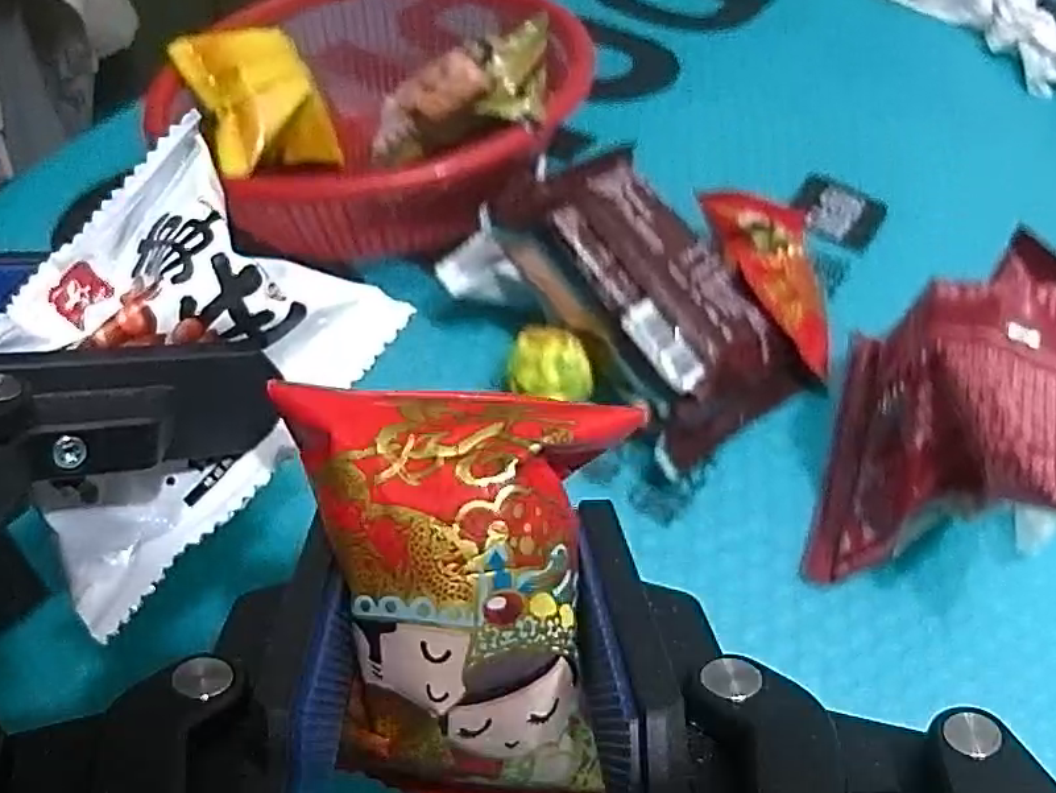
To grab the yellow snack bag located at (260, 102), should the gripper move toward the left or right side of the image? left
The yellow snack bag located at (260, 102) sits toward which compass direction, west or east, if this photo was taken with the camera level and looking north? west
